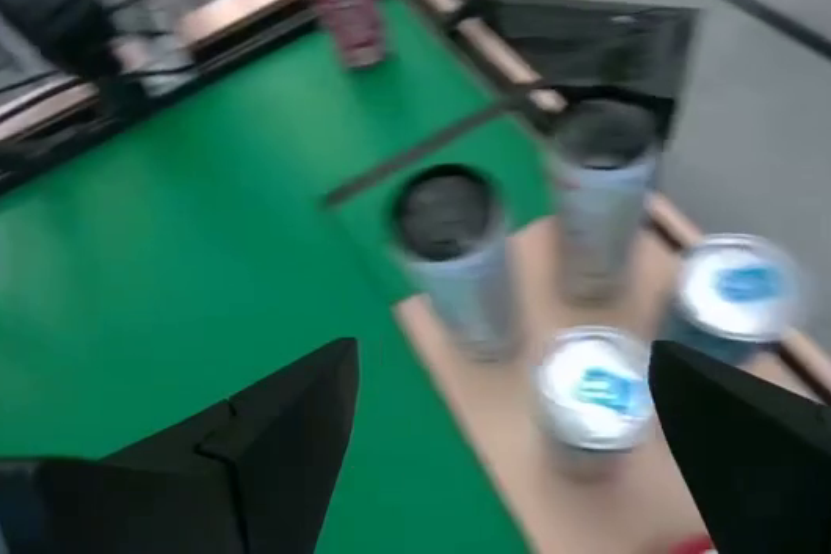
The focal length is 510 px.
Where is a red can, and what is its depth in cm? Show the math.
Position in the image: (358, 49)
Edge pixels: (329, 31), (379, 19)
Size in the image = sqrt((379 - 329)^2 + (31 - 19)^2) = 51 px
Physical size: about 5.8 cm
Distance from the camera = focal length * physical size / size in the image = 510 * 5.8 / 51 = 58.0 cm
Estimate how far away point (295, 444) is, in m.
0.07
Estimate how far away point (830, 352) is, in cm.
121.2
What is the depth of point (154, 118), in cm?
65.5
